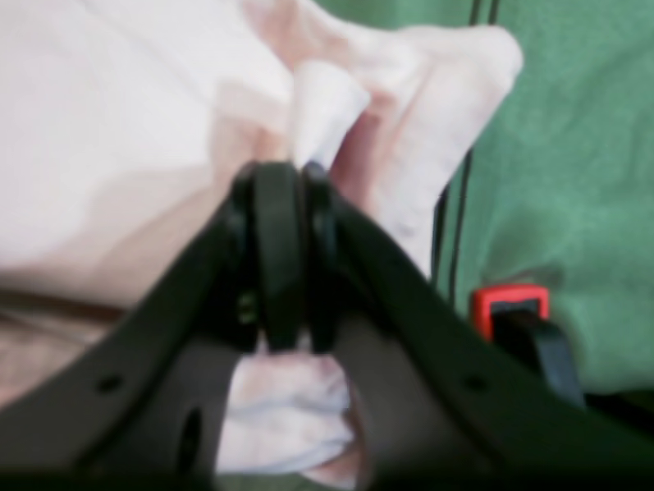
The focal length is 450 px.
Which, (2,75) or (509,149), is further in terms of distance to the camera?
(509,149)

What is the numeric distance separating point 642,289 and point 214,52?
195 millimetres

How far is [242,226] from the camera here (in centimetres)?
9.3

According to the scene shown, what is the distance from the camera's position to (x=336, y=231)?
92 mm

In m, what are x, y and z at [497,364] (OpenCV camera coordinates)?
(0.023, 0.016, 0.064)

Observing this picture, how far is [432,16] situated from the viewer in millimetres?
161

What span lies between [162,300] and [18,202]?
8.7 cm

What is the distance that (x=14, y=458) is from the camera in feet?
0.152

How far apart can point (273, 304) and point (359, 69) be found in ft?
0.217

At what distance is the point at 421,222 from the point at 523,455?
72 millimetres

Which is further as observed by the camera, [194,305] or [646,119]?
[646,119]

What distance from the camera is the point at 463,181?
0.172 meters

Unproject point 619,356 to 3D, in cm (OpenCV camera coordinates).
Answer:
(12.3, 4.7, 19.9)

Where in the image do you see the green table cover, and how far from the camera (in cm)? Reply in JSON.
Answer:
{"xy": [632, 138], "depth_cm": 18.8}

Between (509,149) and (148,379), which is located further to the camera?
(509,149)

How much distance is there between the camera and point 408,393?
68 mm

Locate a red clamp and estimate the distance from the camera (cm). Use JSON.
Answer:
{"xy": [509, 298], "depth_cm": 17.8}

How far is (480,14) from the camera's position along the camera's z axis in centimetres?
16.5

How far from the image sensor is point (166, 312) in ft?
0.232
